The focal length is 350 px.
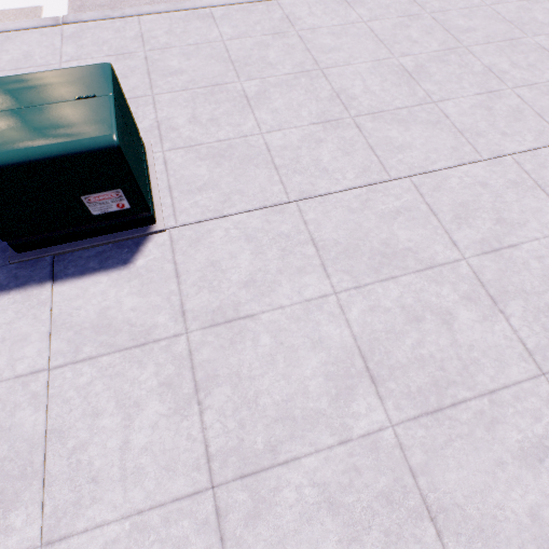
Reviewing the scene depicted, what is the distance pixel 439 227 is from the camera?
12.0 feet

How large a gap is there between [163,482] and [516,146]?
533cm

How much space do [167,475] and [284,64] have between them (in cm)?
566

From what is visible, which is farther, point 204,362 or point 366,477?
point 204,362

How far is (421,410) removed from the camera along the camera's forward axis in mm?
2637

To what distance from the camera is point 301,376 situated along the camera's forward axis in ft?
9.28

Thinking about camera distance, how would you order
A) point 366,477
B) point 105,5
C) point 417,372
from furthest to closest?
point 105,5
point 417,372
point 366,477

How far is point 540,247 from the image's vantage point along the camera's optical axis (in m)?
3.47

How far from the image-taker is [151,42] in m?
5.94

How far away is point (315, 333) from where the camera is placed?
9.96ft

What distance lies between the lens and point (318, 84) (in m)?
5.18

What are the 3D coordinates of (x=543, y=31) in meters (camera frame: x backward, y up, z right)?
(-5.95, 4.17, 4.65)

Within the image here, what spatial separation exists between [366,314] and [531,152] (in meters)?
3.28

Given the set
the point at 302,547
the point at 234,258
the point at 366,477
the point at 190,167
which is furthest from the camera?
the point at 190,167

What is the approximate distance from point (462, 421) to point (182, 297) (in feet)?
8.58

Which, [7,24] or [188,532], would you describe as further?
[7,24]

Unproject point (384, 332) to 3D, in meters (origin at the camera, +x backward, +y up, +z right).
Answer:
(-3.02, -0.53, 0.99)

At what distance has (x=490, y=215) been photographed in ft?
12.3

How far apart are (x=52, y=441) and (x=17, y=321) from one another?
3.85 ft

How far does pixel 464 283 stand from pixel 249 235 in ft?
7.23

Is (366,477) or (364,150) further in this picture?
(364,150)

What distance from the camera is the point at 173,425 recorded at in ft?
8.73

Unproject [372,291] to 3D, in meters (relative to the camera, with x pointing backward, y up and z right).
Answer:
(-3.25, -0.17, 0.95)
